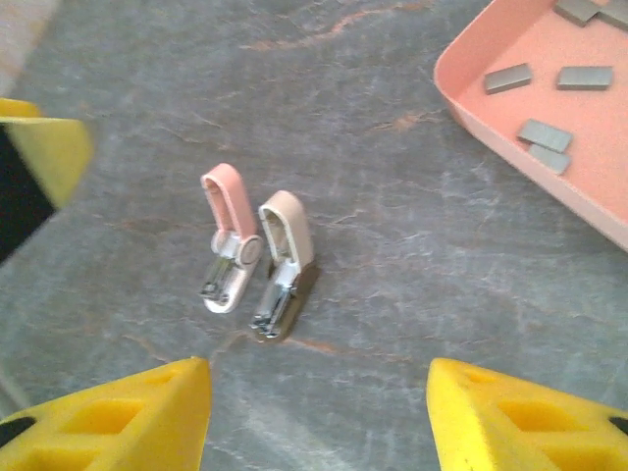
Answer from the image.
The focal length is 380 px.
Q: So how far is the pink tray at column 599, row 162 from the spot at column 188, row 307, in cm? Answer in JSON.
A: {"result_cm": 29.8}
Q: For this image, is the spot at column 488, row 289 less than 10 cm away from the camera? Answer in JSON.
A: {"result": false}
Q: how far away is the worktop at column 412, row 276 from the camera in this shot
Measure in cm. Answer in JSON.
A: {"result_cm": 24.6}
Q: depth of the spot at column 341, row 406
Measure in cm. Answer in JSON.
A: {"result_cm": 24.3}
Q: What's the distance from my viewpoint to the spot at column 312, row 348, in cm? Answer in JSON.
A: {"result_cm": 26.0}
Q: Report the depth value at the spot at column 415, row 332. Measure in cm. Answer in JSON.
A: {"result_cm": 23.6}
